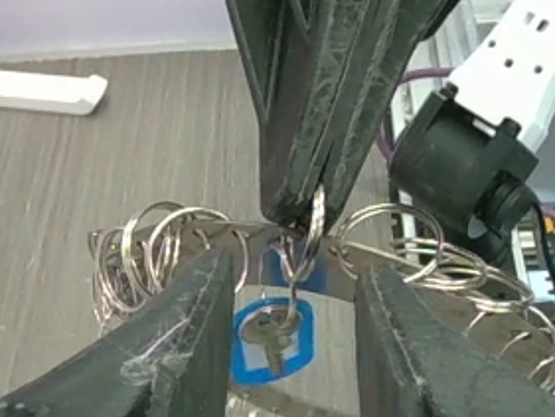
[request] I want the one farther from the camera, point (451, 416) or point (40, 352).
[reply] point (40, 352)
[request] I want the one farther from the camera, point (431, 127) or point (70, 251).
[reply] point (70, 251)
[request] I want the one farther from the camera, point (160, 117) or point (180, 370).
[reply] point (160, 117)
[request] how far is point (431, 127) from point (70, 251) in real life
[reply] 12.4 inches
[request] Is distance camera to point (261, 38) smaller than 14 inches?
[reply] yep
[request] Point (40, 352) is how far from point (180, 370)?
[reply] 20.5 inches
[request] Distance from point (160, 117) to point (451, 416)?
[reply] 25.9 inches
